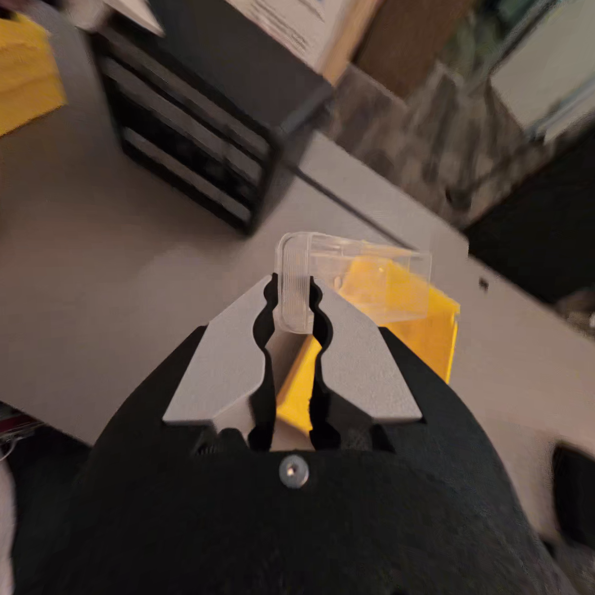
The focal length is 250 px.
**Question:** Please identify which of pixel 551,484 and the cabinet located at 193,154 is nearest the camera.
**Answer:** cabinet located at 193,154

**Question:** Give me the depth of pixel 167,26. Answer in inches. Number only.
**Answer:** 10.8

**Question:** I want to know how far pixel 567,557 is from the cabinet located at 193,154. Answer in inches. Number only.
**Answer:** 37.4

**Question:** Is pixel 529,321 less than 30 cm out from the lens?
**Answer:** No

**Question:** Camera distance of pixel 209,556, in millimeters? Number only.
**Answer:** 40

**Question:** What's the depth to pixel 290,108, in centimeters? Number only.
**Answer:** 29.8

